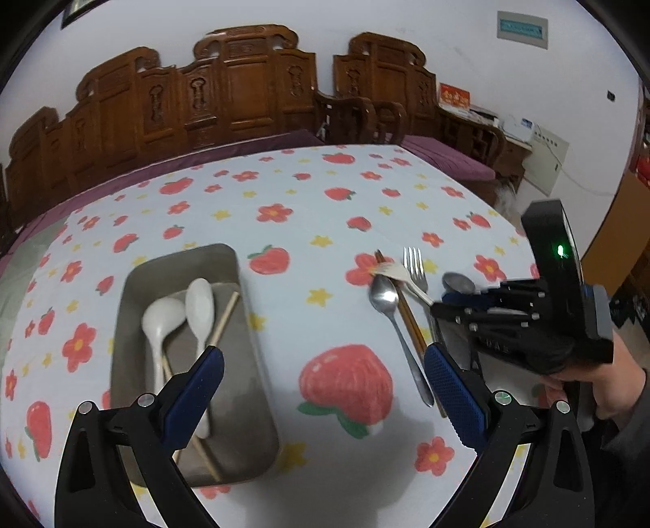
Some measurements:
Quick check: how far is the spot at pixel <521, 209> from the spot at pixel <324, 242>, in centimetres? Spell it out.
one hundred eighty-two centimetres
How far into the scene is the spot at pixel <248, 213>, counting from the camera, in centimetres? Spell it out.
thirty-seven centimetres
Say the depth of the spot at pixel <460, 342>. Measure in centimetres. Spell it out.
twenty-two centimetres
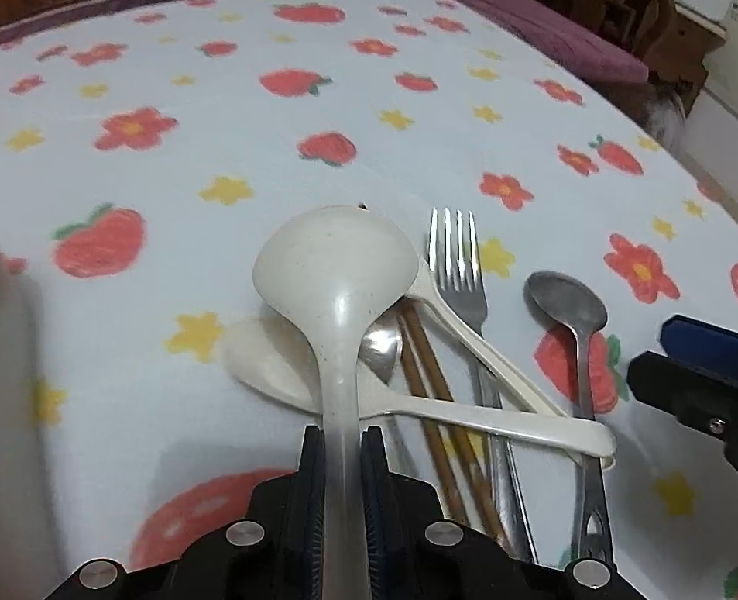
Quick check: how far is the spot at pixel <394, 353> from the spot at pixel <678, 146>, in centimetres? Spell it out.
one hundred eighty centimetres
How far into the scene is the spot at pixel <678, 146>, counting from the camera, in centimetres? Spell it out.
one hundred forty-four centimetres
Say the depth of the spot at pixel <265, 537>. Measure in centimetres. Spell it out.
eight centimetres
